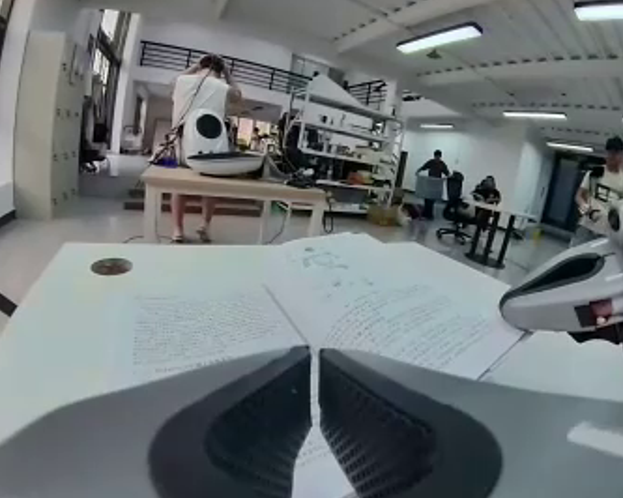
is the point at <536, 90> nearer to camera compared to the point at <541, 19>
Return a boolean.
false
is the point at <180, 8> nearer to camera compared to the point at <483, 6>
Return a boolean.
false
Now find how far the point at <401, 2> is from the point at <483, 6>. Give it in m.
0.9
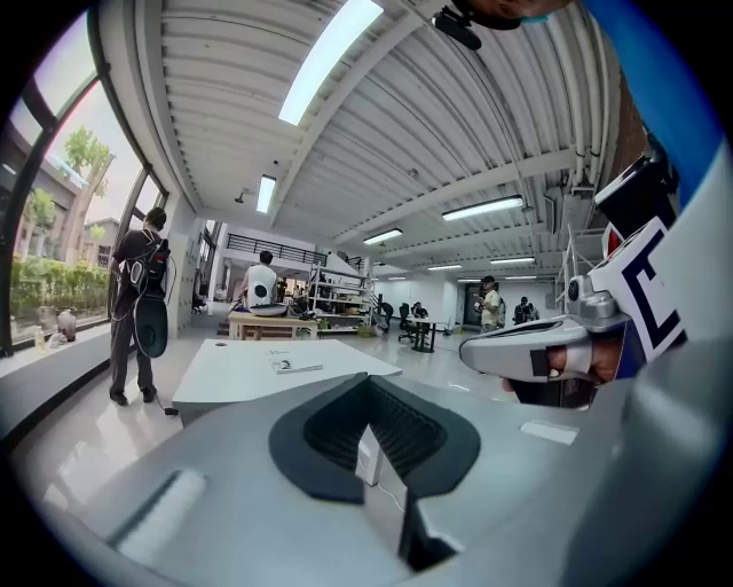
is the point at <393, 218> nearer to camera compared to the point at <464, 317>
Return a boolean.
true
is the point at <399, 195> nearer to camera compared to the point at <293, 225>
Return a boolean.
true
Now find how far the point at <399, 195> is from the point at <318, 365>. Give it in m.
3.0
